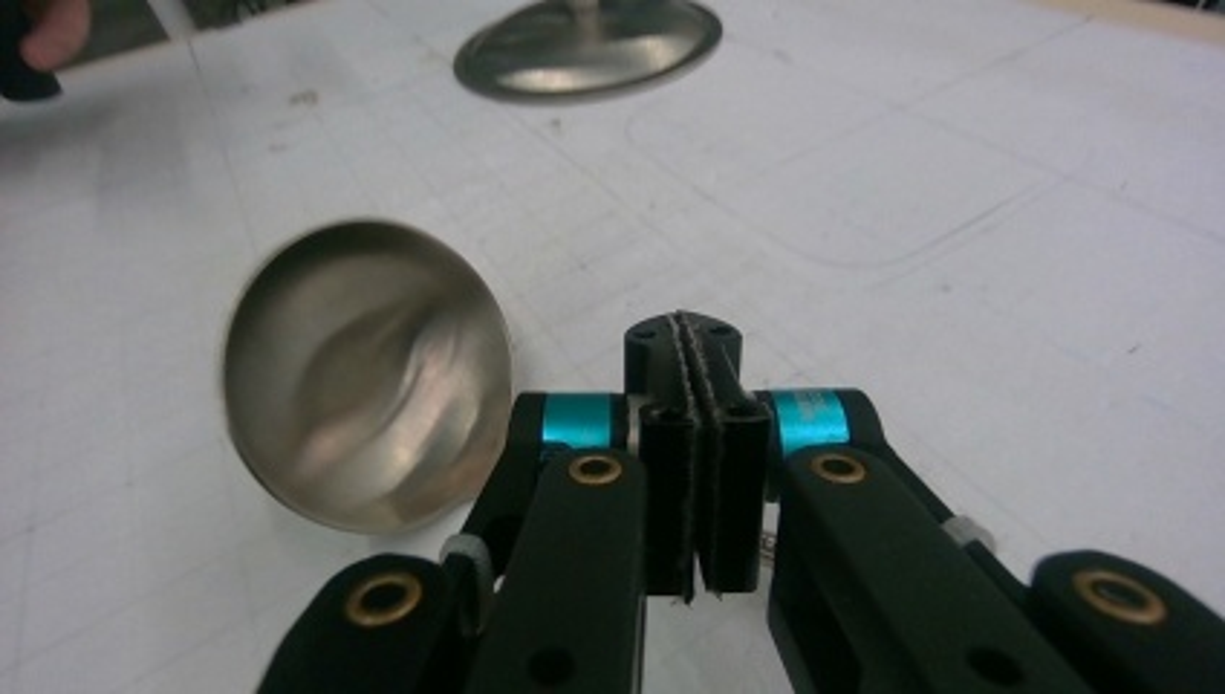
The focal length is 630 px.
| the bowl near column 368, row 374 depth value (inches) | 5.7 |
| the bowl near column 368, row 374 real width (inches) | 2.4 |
